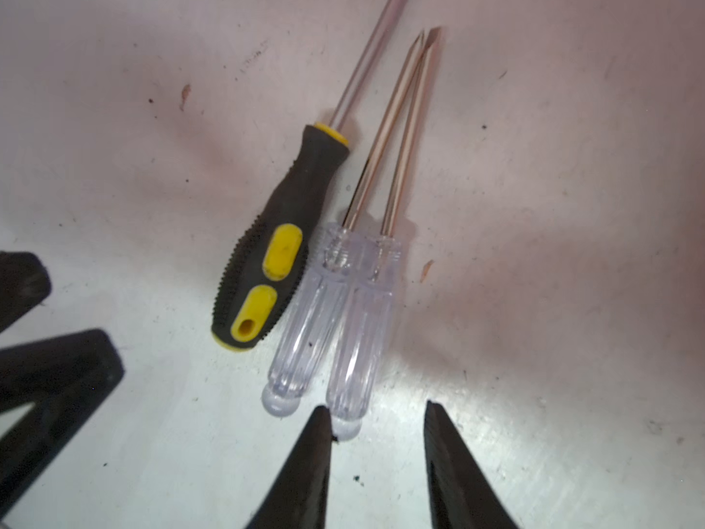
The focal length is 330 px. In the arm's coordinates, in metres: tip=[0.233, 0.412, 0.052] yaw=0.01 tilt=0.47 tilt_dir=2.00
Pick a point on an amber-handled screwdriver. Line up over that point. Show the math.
Amber-handled screwdriver: pixel (263, 272)
Going straight down, the gripper lands at: (388, 366)
Error right in the image ≈ -0.041 m
Error up in the image ≈ 0.037 m
Image right, in the arm's axes = (cos(yaw), sin(yaw)) = (cos(0.01), sin(0.01)) = (1.000, 0.010)
Image up, in the arm's axes = (-sin(yaw), cos(yaw)) = (-0.010, 1.000)
Move = error right × image right + error up × image up = -0.041 × (1.000, 0.010) + 0.037 × (-0.010, 1.000) = (-0.041, 0.037) m
Goal = tip + move = (0.233, 0.412) + (-0.041, 0.037) = (0.192, 0.449) m
Distance to move = √((-0.041)² + 0.037²) = 0.055 m
Already lined up (within 0.02 m)? 0.055 ≥ 0.02, so no
